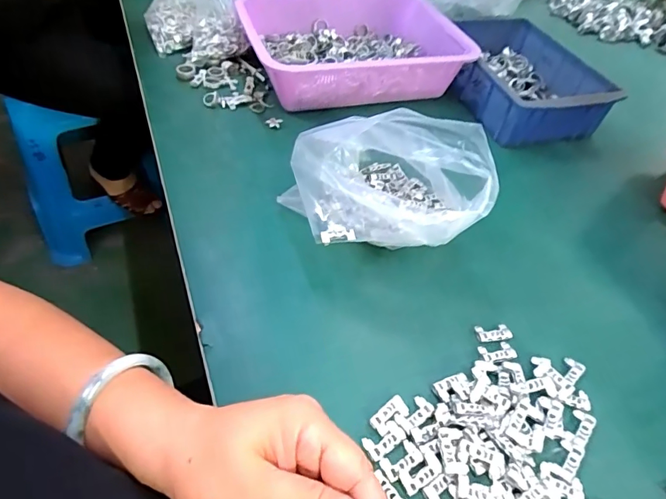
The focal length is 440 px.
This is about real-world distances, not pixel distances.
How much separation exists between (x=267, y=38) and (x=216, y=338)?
47.0 cm

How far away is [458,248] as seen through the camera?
457mm

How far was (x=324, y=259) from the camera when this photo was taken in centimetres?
42.8

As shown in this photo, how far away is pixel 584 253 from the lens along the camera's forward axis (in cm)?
47.7

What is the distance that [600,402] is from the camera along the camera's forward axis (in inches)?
14.48

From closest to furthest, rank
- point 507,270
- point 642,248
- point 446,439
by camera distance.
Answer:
point 446,439
point 507,270
point 642,248

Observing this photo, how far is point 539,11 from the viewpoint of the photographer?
3.046ft

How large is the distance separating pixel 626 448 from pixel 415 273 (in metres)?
0.210

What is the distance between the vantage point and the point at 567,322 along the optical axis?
16.32 inches

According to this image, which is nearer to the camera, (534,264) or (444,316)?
(444,316)

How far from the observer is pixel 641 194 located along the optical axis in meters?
0.556

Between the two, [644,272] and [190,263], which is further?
[644,272]

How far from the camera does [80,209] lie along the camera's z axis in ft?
3.701

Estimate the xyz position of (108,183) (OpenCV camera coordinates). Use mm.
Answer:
(-570, -170, 1119)

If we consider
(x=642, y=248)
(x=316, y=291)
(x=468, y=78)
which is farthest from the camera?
(x=468, y=78)

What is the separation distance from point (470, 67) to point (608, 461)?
1.642 feet

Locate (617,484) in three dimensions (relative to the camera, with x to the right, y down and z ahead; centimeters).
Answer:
(20.4, 16.8, 32.8)

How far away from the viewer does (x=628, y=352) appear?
0.401 meters

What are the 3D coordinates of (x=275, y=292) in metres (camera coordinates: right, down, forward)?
(-0.051, 0.038, 0.395)

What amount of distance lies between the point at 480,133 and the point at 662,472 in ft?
0.948

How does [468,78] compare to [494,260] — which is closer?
[494,260]

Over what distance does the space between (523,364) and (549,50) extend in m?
0.545

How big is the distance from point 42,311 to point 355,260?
25.4 centimetres
